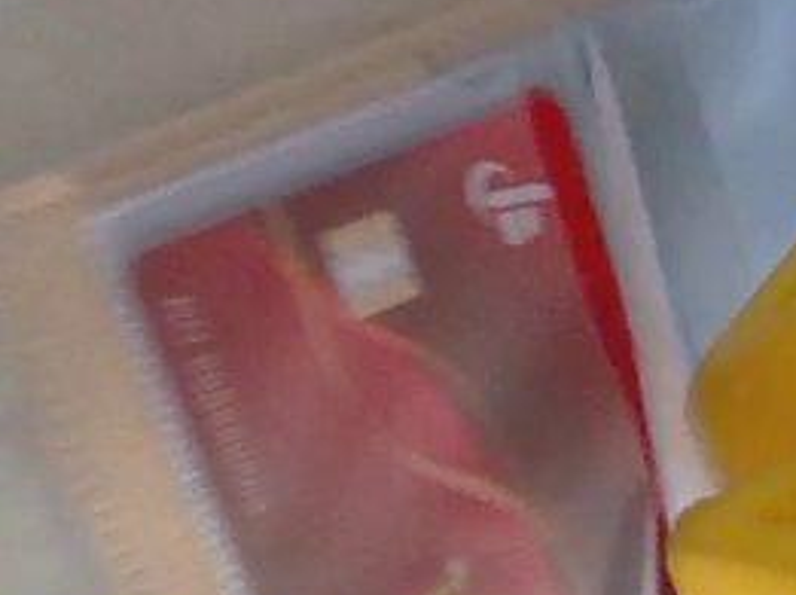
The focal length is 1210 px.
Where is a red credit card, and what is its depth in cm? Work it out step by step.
Location: (394, 343)
Edge pixels: (227, 521), (633, 370)
Size in pixels = √((633 − 227)² + (521 − 370)²) = 433 px
Actual size ≈ 5.4 cm
Depth = focal length × actual size ÷ size in pixels = 1210 × 5.4 ÷ 433 = 15.1 cm
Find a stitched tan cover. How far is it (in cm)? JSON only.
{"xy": [50, 282], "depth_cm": 14.5}
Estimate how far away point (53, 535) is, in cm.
15.0
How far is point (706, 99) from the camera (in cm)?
14.7
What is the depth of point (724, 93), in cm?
14.8
